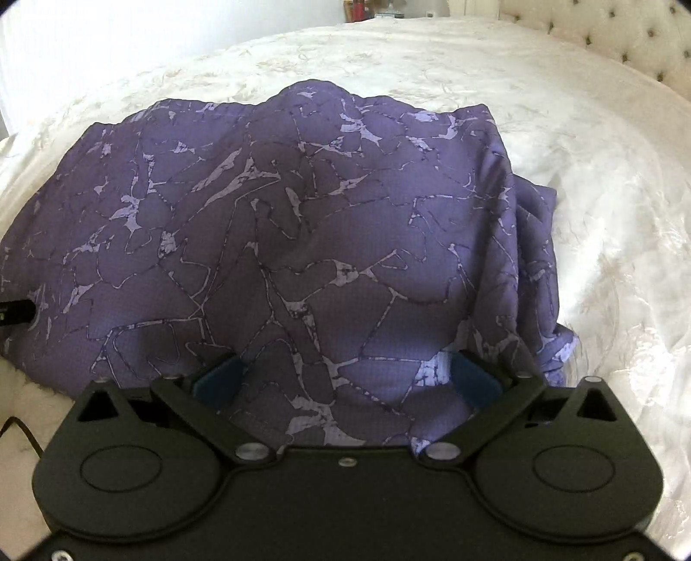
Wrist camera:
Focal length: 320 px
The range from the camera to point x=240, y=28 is 40 in.
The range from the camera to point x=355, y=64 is 16 in.
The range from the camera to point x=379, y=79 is 14 in.
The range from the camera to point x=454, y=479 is 2 in.
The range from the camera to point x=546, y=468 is 2 in.
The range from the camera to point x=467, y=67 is 17 in.
